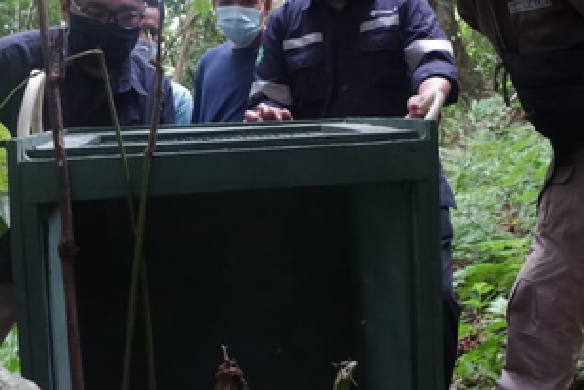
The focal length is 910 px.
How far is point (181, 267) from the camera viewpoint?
6.43ft

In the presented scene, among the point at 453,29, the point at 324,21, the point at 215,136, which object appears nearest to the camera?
the point at 215,136

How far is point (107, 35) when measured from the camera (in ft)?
8.84

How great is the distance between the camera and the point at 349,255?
2.01 meters

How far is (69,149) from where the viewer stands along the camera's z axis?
1.58m

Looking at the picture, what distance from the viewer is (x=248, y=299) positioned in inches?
78.9

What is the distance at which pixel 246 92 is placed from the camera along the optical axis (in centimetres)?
353

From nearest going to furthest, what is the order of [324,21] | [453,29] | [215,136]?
[215,136] < [324,21] < [453,29]

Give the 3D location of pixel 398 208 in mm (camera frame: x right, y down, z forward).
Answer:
(183, 23, 1558)

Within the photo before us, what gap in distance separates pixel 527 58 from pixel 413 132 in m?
0.72

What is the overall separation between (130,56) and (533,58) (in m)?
1.42

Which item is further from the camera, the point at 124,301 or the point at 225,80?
the point at 225,80

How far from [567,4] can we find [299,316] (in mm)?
946

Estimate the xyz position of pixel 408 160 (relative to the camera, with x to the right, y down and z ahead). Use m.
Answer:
(0.19, -0.06, 1.47)

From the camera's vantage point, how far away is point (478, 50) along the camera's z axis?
9.59 meters

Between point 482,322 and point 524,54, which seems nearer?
point 524,54

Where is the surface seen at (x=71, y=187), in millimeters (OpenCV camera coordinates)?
(-335, -13, 1427)

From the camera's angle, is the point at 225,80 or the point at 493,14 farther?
the point at 225,80

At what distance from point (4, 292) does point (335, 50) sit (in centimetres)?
124

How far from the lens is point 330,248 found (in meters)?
2.01

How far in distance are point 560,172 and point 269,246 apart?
2.66 feet

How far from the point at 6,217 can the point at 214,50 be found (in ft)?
6.78

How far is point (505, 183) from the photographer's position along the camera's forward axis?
15.1 ft
